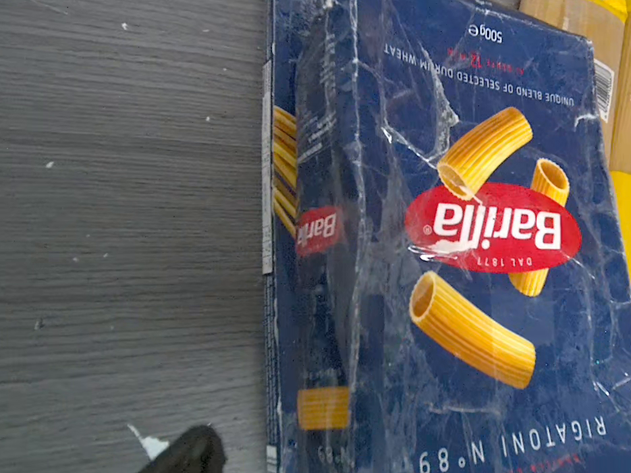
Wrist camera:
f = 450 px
the spot at (158, 27) depth estimate ... 25.6 centimeters.
closer one (the spot at (403, 66), the spot at (245, 433)) ... The spot at (403, 66).
the spot at (158, 27) to the spot at (441, 183) straight line ... 17.4 centimeters.
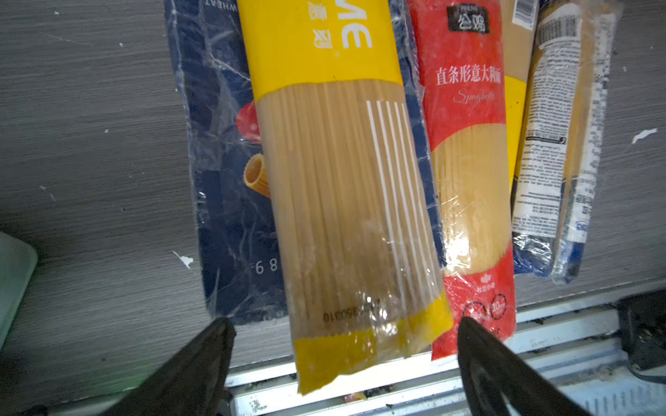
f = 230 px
the spot at (267, 249) depth estimate ... 13.0 centimeters.
closer one (the spot at (531, 355), the spot at (234, 267)) ... The spot at (234, 267).
the spot at (234, 267) to the spot at (452, 123) straight line ... 17.7 centimeters.
